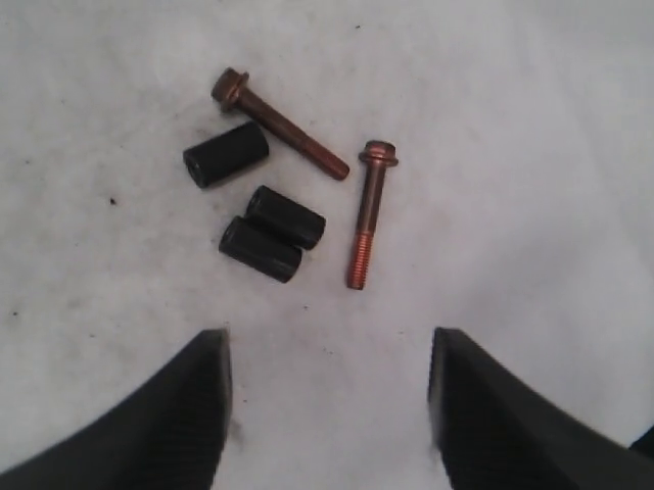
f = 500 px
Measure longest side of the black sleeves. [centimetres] 4
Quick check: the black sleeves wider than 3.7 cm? no
